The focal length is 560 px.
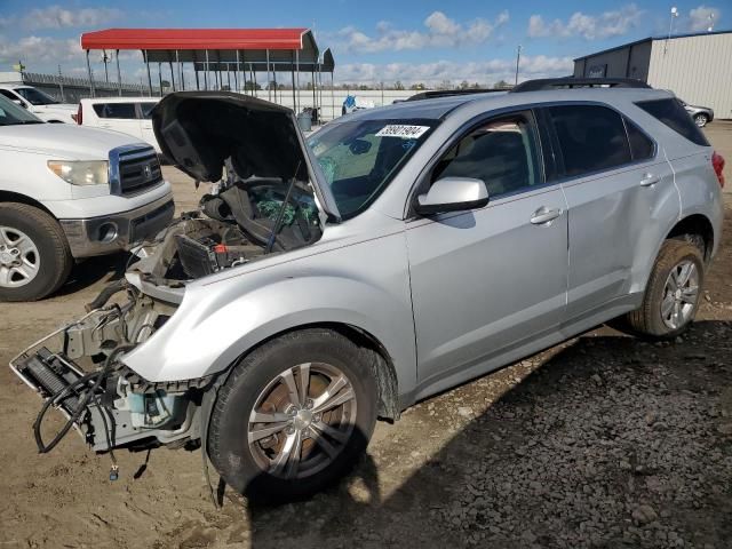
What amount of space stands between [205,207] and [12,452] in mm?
1694

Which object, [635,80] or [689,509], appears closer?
[689,509]

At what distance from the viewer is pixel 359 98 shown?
3381 cm

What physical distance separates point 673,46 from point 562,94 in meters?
42.4

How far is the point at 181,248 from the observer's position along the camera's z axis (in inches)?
122

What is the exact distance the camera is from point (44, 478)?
109 inches

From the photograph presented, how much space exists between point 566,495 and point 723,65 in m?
43.2

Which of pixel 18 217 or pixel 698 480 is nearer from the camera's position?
pixel 698 480

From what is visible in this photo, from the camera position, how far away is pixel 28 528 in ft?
8.02

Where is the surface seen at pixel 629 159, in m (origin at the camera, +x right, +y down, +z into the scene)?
(1.70, -0.74, 3.62)

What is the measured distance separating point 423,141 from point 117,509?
91.1 inches

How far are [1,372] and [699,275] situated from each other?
198 inches

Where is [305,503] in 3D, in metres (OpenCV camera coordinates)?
(-0.28, 1.06, 2.60)

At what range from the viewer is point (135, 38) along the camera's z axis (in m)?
18.8

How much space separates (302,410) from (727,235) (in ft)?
22.2

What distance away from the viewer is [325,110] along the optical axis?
32.9 metres

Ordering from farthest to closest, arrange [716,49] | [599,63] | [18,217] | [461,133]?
[599,63] → [716,49] → [18,217] → [461,133]

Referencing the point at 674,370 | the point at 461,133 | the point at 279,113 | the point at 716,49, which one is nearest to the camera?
the point at 279,113

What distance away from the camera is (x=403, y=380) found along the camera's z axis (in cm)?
275

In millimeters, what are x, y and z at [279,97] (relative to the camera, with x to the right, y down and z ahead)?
(-4509, -9227, 29219)

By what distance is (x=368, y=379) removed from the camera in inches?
104

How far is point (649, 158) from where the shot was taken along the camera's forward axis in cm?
369

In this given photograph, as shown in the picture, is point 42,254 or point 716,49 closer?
point 42,254
